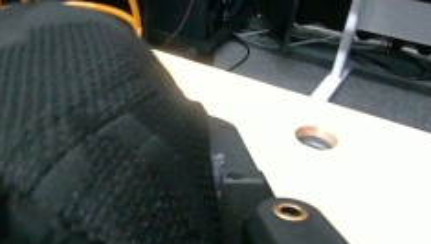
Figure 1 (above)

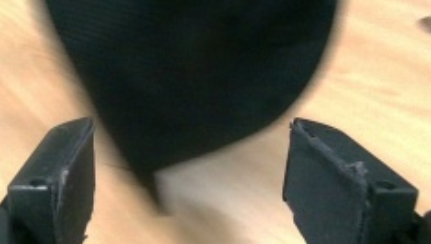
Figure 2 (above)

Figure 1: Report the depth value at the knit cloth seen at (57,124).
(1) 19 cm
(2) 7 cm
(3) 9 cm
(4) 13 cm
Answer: 2
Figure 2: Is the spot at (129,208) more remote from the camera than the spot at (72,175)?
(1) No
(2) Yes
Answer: 2
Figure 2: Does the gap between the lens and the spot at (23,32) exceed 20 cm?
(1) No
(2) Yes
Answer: 2
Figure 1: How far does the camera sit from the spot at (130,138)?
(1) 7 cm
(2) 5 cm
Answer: 1
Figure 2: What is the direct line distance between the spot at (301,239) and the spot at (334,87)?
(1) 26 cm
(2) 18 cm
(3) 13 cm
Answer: 2
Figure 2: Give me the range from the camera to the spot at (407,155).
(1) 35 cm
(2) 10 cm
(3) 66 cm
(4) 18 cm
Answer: 1
